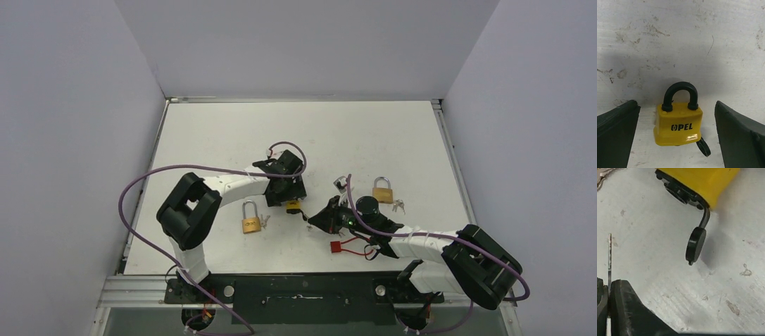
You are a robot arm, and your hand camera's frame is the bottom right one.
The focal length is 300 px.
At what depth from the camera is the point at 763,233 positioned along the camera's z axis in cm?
20.1

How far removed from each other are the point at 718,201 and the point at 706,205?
0.058 feet

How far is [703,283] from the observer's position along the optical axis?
0.690 ft

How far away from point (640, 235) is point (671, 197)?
0.125ft

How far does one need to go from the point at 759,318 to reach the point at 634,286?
0.093 meters

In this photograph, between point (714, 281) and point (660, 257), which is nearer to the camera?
point (714, 281)

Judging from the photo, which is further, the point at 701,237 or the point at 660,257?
the point at 660,257

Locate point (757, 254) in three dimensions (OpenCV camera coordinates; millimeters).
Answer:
(45, 2, 200)

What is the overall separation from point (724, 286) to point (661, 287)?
0.046m

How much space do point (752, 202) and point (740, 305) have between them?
0.219 ft

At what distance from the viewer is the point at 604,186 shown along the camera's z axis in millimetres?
276

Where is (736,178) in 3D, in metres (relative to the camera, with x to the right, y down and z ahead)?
(0.037, -0.050, 0.218)

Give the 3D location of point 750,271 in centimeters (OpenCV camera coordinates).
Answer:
(4.1, 1.2, 20.0)

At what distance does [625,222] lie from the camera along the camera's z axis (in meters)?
0.254

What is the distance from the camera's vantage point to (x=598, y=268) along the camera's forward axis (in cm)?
25.6

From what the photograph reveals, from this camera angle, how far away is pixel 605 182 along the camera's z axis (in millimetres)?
277

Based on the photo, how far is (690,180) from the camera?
0.656 ft

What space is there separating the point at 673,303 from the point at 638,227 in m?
0.070

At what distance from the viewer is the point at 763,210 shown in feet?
0.672

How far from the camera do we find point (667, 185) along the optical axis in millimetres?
218
